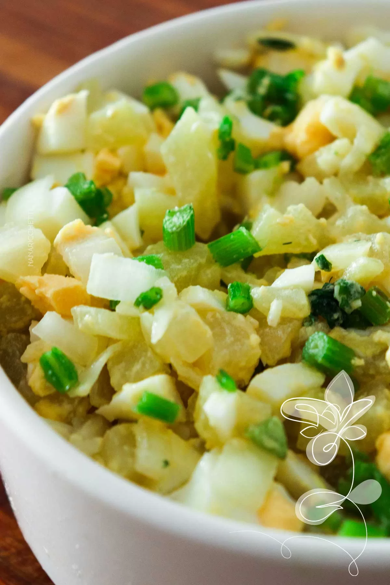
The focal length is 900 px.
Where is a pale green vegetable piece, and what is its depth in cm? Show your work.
Position in the image: (193, 169)
Opposite edges: (185, 109), (207, 237)
Apparent span = √((207 - 185)² + (237 - 109)²) = 130 px
Actual span ≈ 3.0 cm
Distance = focal length × actual span / apparent span = 900 × 3.0 / 130 = 20.8 cm
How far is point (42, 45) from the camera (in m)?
0.28
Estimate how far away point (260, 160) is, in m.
0.22
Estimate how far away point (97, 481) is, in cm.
14.9
